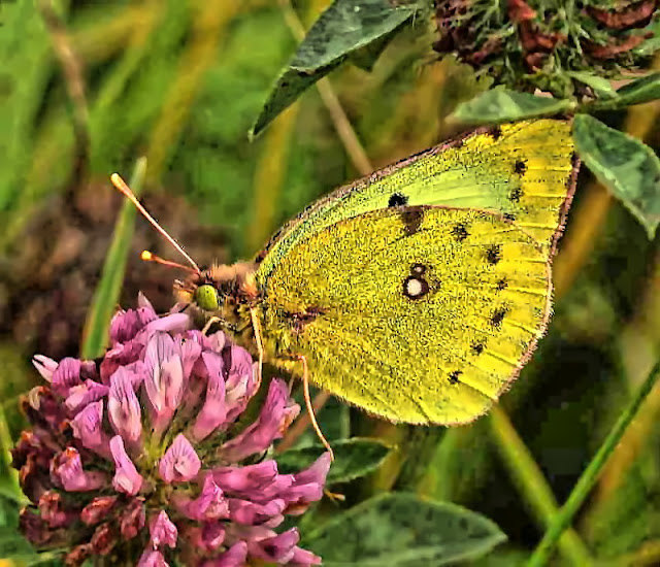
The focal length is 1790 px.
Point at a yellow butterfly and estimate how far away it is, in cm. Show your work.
Position in the image: (415, 276)
Opposite edges: (262, 355), (571, 194)
Size in pixels = √((571 - 262)² + (355 - 194)²) = 348 px
Actual size ≈ 2.5 cm
Distance = focal length · actual size / size in pixels = 1790 · 2.5 / 348 = 12.9 cm
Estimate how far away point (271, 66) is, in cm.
17.4
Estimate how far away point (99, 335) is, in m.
0.133
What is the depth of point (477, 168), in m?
0.124
